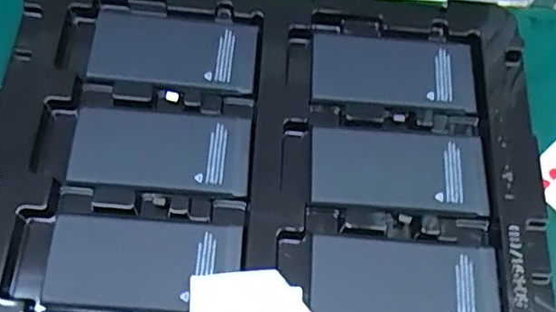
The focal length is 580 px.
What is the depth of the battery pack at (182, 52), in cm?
31.2
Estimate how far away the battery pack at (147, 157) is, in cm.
29.0
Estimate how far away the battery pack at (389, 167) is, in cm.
29.3
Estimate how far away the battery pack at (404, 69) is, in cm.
31.4
